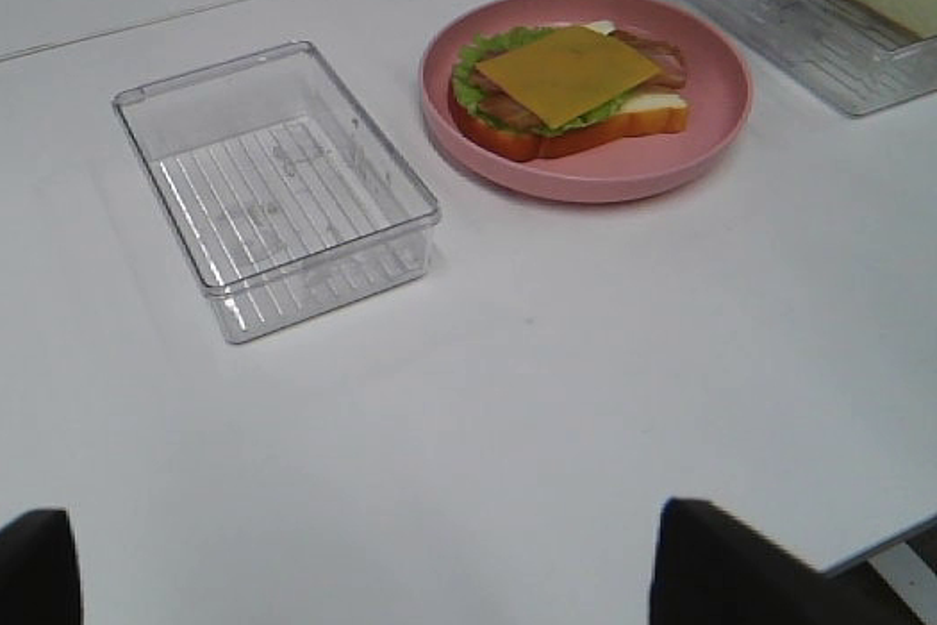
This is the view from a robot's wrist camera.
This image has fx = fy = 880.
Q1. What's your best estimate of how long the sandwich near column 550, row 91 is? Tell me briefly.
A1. The actual length of the sandwich near column 550, row 91 is close to 0.149 metres.

